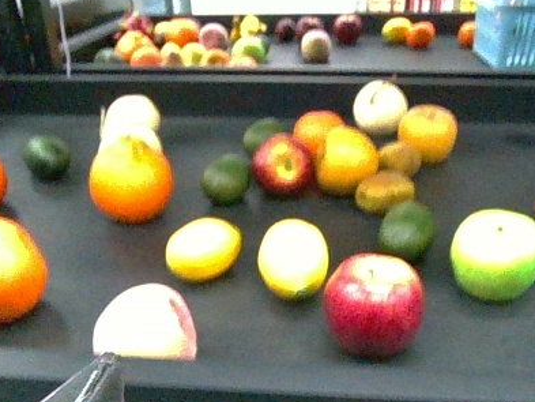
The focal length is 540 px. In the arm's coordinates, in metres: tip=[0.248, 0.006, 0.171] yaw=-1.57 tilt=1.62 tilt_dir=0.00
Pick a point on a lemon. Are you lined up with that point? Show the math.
Lemon: at (293, 259)
Going straight down, the gripper lands: below the image
Error right in the image: about -0.016 m
Error up in the image: about 0.366 m
Image right, in the arm's axes = (cos(yaw), sin(yaw)) = (cos(-1.57), sin(-1.57)) = (0.001, -1.000)
Image up, in the arm's axes = (-sin(yaw), cos(yaw)) = (1.000, 0.001)
Move = error right * image right + error up * image up = -0.016 * (0.001, -1.000) + 0.366 * (1.000, 0.001) = (0.366, 0.016) m
Target = tip + move = (0.248, 0.006) + (0.366, 0.016) = (0.614, 0.022) m
Distance to move = sqrt(0.366^2 + 0.016^2) = 0.366 m
Lined up (within 0.02 m)? 0.366 >= 0.02, so no
